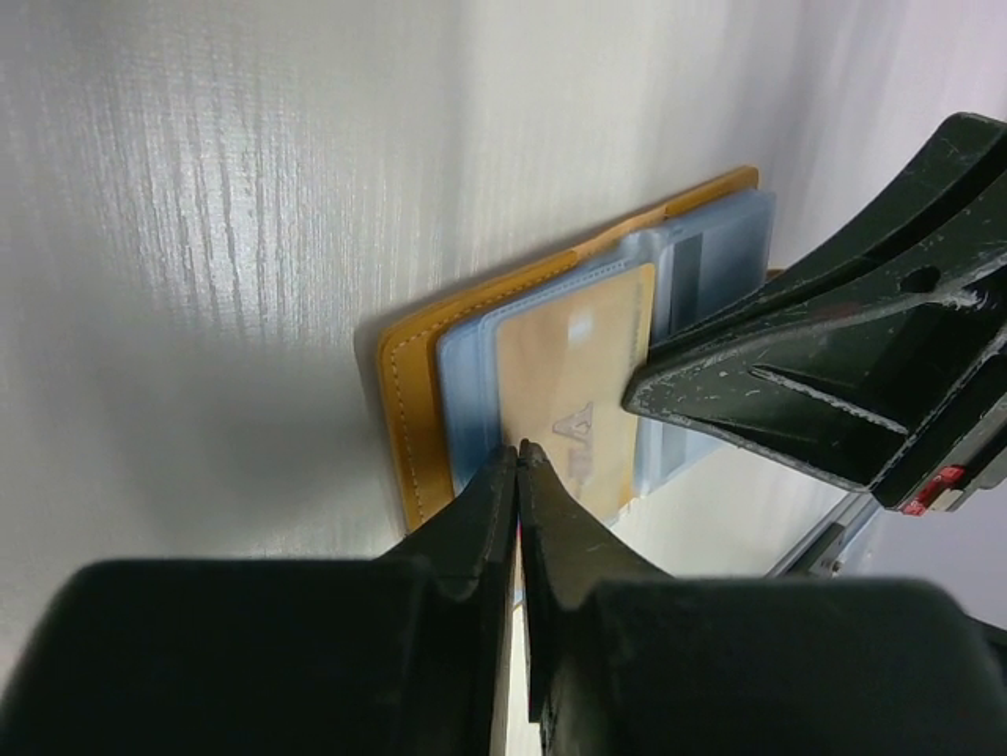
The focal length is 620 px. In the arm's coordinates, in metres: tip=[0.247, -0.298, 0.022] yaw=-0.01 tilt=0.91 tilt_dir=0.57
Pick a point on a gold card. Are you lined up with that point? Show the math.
Gold card: pixel (568, 353)
Going straight down, the gripper lands at: (488, 444)
Error right in the picture: about 0.021 m
Error up in the picture: about 0.020 m
Picture right, in the arm's axes = (cos(yaw), sin(yaw)) = (cos(-0.01), sin(-0.01)) = (1.000, -0.010)
Picture up, in the arm's axes = (-sin(yaw), cos(yaw)) = (0.010, 1.000)
Move = error right * picture right + error up * picture up = 0.021 * (1.000, -0.010) + 0.020 * (0.010, 1.000) = (0.021, 0.020) m
New position = tip + move = (0.247, -0.298) + (0.021, 0.020) = (0.268, -0.278) m
Length of the move = sqrt(0.021^2 + 0.020^2) = 0.029 m
Lined up (within 0.02 m)? 0.029 >= 0.02, so no
